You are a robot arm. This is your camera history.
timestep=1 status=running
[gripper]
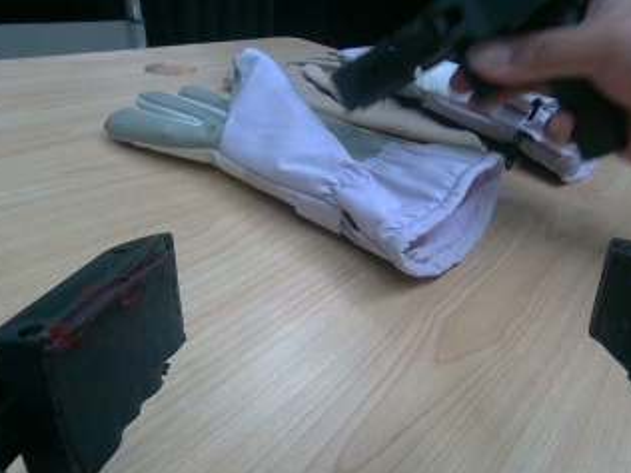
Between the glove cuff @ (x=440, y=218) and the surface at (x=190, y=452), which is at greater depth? the glove cuff @ (x=440, y=218)
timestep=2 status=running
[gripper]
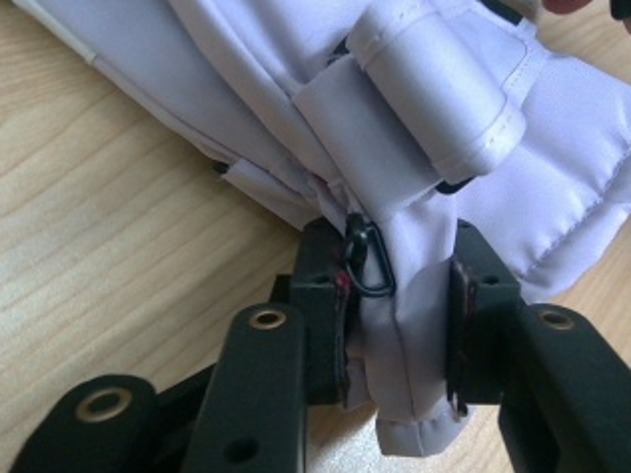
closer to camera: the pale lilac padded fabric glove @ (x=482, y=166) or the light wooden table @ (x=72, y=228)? the pale lilac padded fabric glove
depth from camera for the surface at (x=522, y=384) 67 mm
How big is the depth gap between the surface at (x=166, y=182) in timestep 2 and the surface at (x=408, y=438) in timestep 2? 31 mm
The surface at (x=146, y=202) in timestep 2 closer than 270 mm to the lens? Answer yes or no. yes
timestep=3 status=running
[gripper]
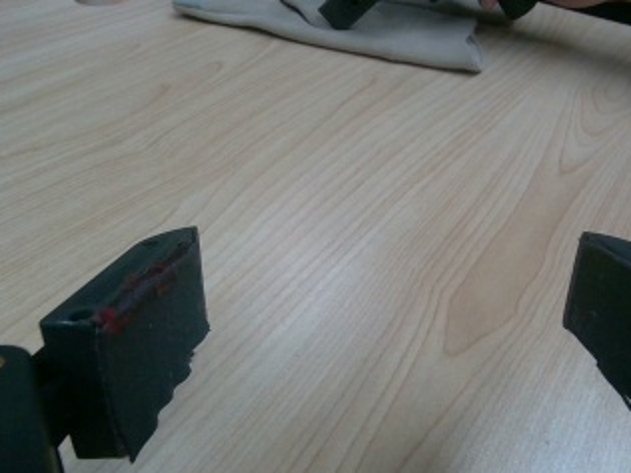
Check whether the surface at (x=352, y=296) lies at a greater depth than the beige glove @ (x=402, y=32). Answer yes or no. no
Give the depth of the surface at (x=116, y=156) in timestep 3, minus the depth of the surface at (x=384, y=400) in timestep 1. 76 mm
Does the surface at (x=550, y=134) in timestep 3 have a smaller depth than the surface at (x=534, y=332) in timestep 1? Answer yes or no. no
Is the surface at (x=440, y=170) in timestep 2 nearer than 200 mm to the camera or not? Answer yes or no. yes
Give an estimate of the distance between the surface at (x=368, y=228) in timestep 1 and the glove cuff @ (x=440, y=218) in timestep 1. 33 mm
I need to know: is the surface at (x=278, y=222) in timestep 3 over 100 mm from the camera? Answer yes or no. yes
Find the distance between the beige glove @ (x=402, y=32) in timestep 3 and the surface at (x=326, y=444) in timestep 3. 290 mm
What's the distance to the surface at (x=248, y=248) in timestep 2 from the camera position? 119 mm
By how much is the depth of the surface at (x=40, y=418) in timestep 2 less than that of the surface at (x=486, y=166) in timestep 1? 126 mm
